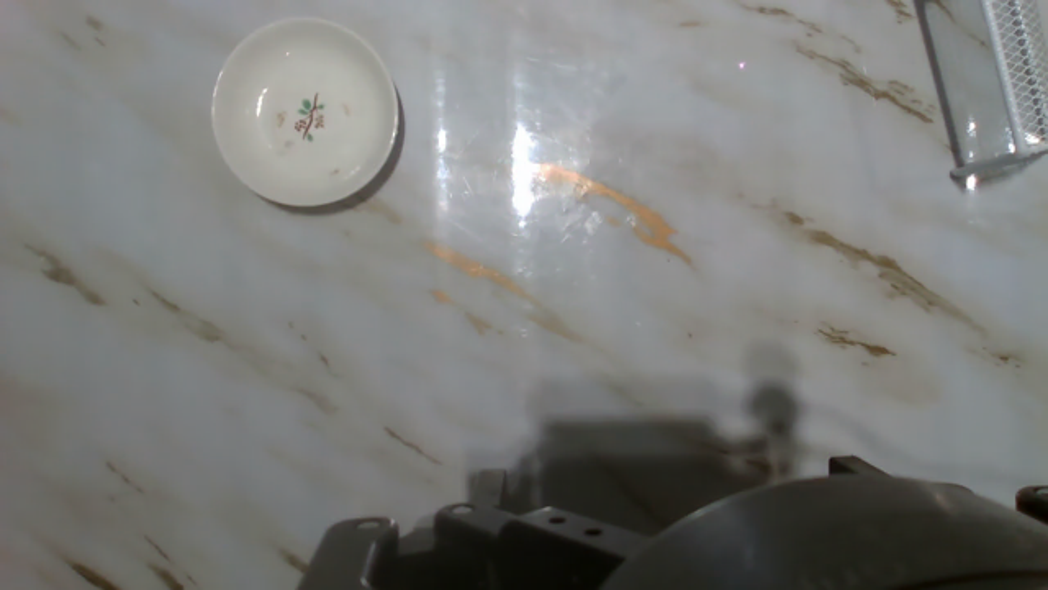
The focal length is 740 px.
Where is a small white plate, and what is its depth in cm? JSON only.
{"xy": [303, 100], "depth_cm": 42.1}
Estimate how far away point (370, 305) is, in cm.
42.7
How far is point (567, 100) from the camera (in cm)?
42.3
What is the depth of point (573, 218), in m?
0.42
